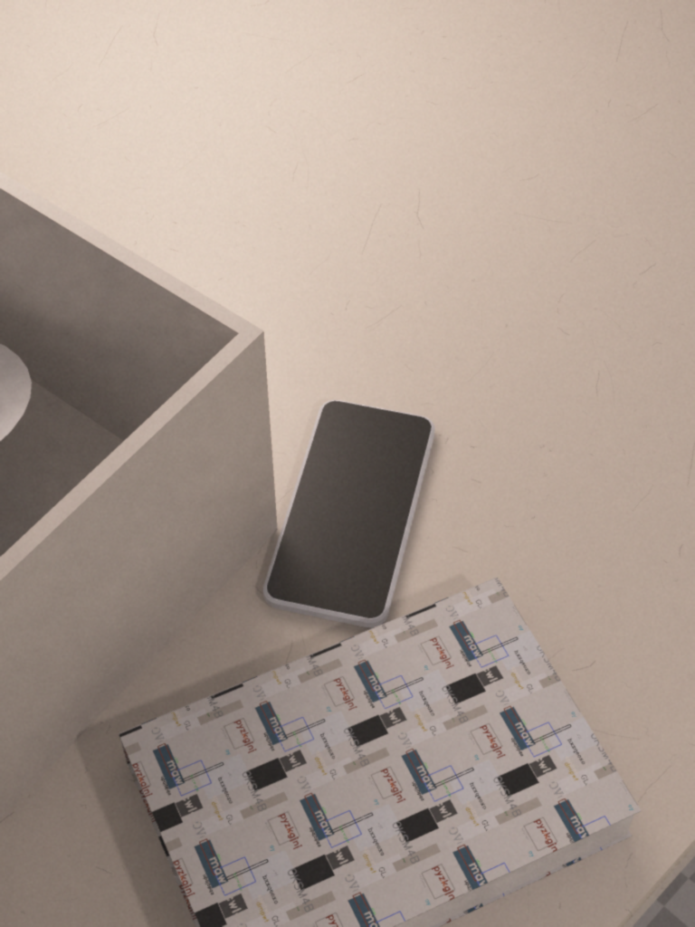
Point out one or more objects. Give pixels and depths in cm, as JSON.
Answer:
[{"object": "phone", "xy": [350, 514], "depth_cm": 87.0}]

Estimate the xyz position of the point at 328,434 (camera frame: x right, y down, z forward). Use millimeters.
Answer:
(-11, -16, 902)

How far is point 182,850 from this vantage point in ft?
2.400

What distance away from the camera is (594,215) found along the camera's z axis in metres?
1.016

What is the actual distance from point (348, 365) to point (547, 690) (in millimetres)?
257

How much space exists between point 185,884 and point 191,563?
6.48 inches

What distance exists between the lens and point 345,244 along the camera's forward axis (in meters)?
1.001

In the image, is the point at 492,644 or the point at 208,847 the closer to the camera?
the point at 208,847

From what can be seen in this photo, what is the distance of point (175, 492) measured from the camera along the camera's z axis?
74.6 centimetres

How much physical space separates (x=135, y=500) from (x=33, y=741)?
0.449 feet

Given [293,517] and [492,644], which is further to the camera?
[293,517]

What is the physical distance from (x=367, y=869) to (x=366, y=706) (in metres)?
0.084

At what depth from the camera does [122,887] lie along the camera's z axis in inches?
29.67

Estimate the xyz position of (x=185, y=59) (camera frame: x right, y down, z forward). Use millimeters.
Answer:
(-114, -286, 1107)

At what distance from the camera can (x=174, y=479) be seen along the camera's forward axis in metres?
0.739

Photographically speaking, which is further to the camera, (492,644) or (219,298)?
(219,298)

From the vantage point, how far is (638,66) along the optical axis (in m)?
1.101

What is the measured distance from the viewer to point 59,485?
0.888 m
